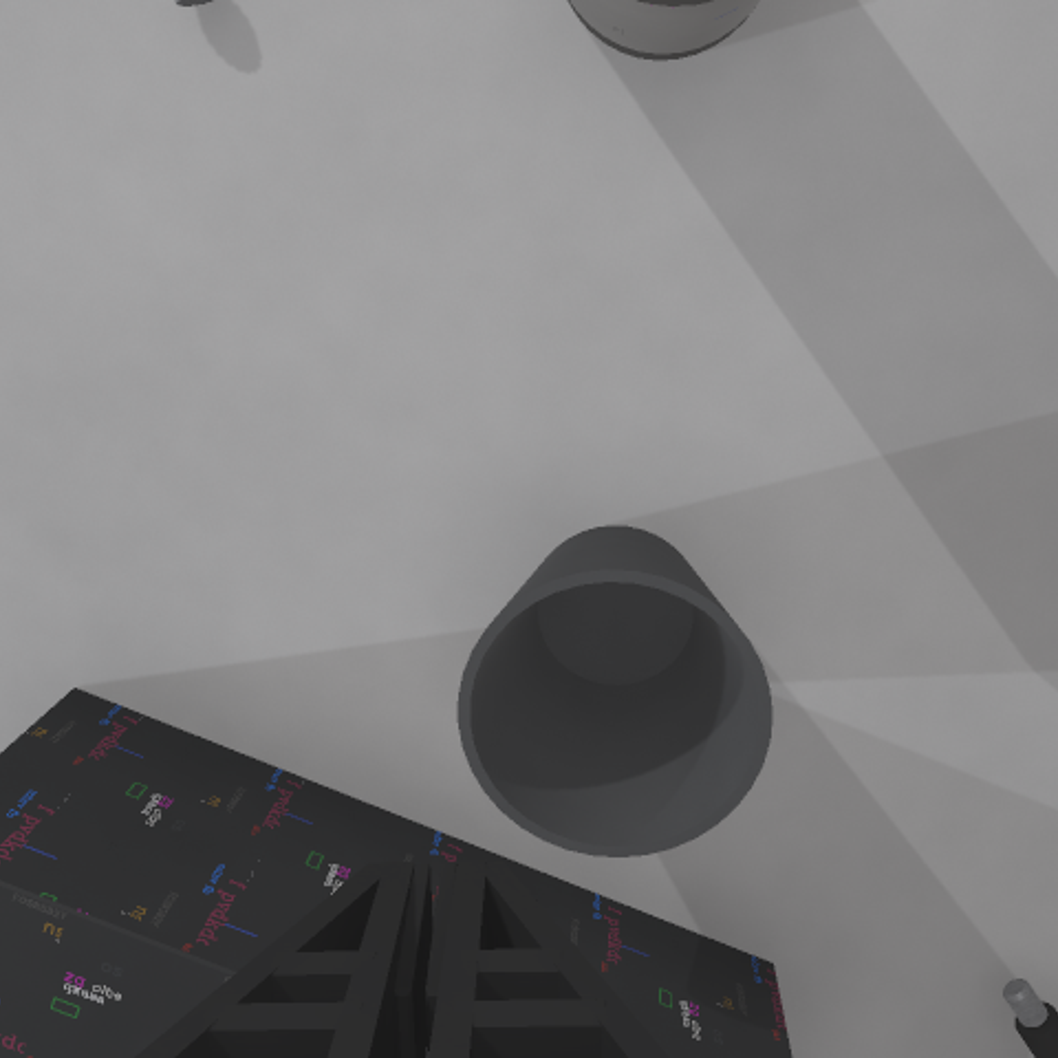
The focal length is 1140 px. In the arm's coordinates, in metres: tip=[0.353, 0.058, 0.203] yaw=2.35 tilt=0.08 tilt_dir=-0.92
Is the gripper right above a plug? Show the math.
Plug: at (1039, 1023)
Going straight down, the gripper lands at: (559, 448)
Gap right in the image ≈ 0.151 m
Gap up in the image ≈ -0.182 m
Image right, in the arm's axes = (cos(yaw), sin(yaw)) = (cos(2.35), sin(2.35)) = (-0.703, 0.711)
Image up, in the arm's axes = (-sin(yaw), cos(yaw)) = (-0.711, -0.703)
Move = gap right * image right + gap up * image up = 0.151 * (-0.703, 0.711) + (-0.182) * (-0.711, -0.703) = (0.023, 0.235) m
Target = tip + move = (0.353, 0.058) + (0.023, 0.235) = (0.376, 0.293) m
Distance to move = sqrt(0.023^2 + 0.235^2) = 0.236 m
Lined up (within 0.02 m)? 0.236 >= 0.02, so no
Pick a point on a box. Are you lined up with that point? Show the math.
Box: at (188, 887)
Going straight down, the gripper lands at: (559, 448)
Gap right in the image ≈ -0.094 m
Gap up in the image ≈ -0.104 m
Image right, in the arm's axes = (cos(yaw), sin(yaw)) = (cos(2.35), sin(2.35)) = (-0.703, 0.711)
Image up, in the arm's axes = (-sin(yaw), cos(yaw)) = (-0.711, -0.703)
Move = gap right * image right + gap up * image up = -0.094 * (-0.703, 0.711) + (-0.104) * (-0.711, -0.703) = (0.140, 0.006) m
Target = tip + move = (0.353, 0.058) + (0.140, 0.006) = (0.493, 0.064) m
Distance to move = sqrt(0.140^2 + 0.006^2) = 0.140 m
Lined up (within 0.02 m)? 0.140 >= 0.02, so no
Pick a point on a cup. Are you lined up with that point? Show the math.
Cup: at (616, 699)
Going straight down, the gripper lands at: (559, 448)
Gap right in the image ≈ 0.017 m
Gap up in the image ≈ -0.073 m
Image right, in the arm's axes = (cos(yaw), sin(yaw)) = (cos(2.35), sin(2.35)) = (-0.703, 0.711)
Image up, in the arm's axes = (-sin(yaw), cos(yaw)) = (-0.711, -0.703)
Move = gap right * image right + gap up * image up = 0.017 * (-0.703, 0.711) + (-0.073) * (-0.711, -0.703) = (0.040, 0.063) m
Target = tip + move = (0.353, 0.058) + (0.040, 0.063) = (0.393, 0.121) m
Distance to move = sqrt(0.040^2 + 0.063^2) = 0.075 m
Lined up (within 0.02 m)? 0.075 >= 0.02, so no
